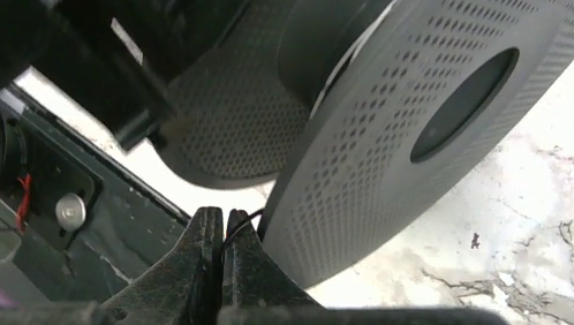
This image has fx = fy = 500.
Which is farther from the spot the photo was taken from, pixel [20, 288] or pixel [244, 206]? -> pixel [20, 288]
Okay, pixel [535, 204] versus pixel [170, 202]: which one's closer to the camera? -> pixel [535, 204]
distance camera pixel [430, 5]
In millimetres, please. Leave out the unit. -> 104
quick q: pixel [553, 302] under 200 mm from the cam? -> no
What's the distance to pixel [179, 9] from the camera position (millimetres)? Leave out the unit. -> 112
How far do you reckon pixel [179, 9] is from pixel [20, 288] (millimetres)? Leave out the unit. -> 394
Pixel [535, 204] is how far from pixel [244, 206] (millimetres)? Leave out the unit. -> 179
